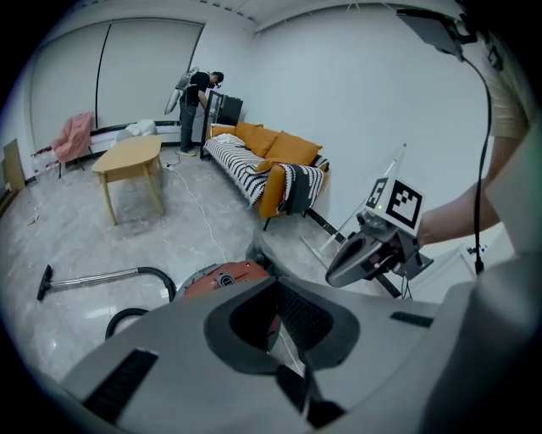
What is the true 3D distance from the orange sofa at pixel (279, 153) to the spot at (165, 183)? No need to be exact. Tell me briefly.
Just about 125 cm.
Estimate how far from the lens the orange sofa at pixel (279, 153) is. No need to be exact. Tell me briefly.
That's 121 cm.
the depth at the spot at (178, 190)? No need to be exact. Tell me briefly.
The depth is 111 cm.
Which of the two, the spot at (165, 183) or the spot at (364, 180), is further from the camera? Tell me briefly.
My answer is the spot at (165, 183).
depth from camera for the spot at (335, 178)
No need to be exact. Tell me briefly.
Approximately 116 cm.
